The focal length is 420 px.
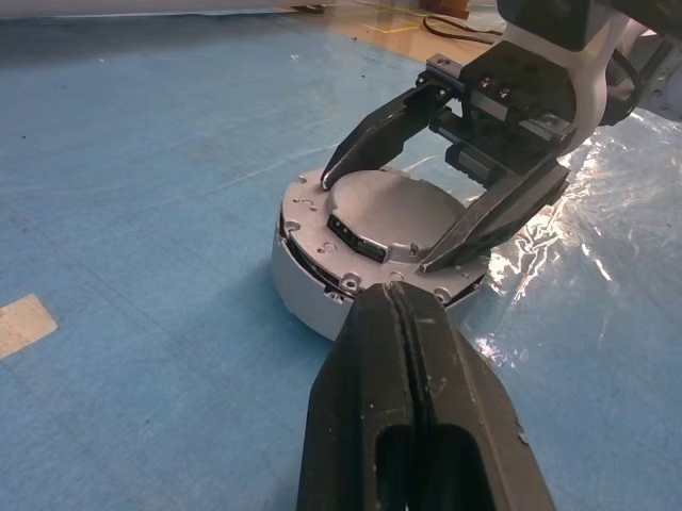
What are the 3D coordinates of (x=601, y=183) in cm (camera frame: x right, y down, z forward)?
(23.1, -6.8, 36.7)

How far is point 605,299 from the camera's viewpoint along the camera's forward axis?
241mm

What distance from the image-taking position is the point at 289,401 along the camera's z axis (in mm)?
153

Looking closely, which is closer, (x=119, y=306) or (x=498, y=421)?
(x=498, y=421)

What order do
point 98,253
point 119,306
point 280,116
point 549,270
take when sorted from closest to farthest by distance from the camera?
point 119,306, point 98,253, point 549,270, point 280,116

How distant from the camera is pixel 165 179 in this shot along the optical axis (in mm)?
252

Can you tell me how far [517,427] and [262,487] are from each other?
0.10 metres

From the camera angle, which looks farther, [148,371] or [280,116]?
[280,116]

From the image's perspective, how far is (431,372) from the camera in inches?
2.53

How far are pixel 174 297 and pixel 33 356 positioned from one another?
0.175 feet

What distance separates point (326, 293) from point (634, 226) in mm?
283

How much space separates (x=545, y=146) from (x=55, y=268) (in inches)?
8.54

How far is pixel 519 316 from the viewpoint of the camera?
0.22 metres

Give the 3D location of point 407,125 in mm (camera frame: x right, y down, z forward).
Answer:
(31, -64, 196)

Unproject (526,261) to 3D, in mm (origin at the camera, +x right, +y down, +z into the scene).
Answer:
(112, 1, 253)

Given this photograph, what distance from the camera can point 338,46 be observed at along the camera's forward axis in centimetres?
59.4

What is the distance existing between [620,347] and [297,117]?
29.4cm

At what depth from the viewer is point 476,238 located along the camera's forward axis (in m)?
0.15

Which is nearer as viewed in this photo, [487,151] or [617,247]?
[487,151]

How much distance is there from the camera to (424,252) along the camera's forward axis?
0.16 m

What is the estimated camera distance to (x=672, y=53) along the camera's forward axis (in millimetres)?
199

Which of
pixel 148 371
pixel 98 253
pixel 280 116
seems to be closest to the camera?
pixel 148 371

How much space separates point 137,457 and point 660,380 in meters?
0.23
